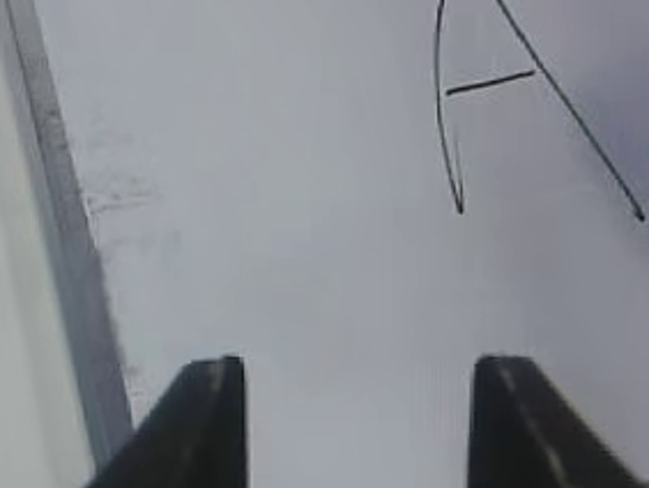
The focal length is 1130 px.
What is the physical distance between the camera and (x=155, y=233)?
1.553ft

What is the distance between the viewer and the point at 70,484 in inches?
17.25

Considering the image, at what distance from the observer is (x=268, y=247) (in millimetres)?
479

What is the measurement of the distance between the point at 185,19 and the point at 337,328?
0.16 m

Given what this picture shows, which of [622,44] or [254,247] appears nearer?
[254,247]

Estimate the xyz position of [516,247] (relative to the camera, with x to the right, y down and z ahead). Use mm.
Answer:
(84, 1, 496)

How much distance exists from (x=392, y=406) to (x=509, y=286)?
75 mm

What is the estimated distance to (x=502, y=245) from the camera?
1.627 ft

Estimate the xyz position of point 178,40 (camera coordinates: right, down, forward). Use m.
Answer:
(-0.066, -0.092, 0.505)

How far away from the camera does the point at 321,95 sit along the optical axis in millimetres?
507

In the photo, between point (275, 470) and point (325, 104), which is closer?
point (275, 470)

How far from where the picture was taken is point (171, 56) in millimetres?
502

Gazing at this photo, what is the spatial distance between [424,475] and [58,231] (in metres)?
0.18

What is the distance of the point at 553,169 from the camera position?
51.3cm

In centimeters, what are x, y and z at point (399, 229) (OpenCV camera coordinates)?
(3.2, -0.7, 49.1)

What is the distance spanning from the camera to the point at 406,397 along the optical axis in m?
0.47

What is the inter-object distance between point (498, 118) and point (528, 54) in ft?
0.13

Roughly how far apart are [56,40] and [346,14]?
0.13 meters

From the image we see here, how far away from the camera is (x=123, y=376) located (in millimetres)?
452

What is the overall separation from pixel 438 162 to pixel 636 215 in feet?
0.30

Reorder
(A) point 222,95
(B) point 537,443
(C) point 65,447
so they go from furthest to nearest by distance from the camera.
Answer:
(A) point 222,95 > (C) point 65,447 > (B) point 537,443

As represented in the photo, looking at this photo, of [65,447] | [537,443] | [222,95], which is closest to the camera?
[537,443]

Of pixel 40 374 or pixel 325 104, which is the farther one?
pixel 325 104
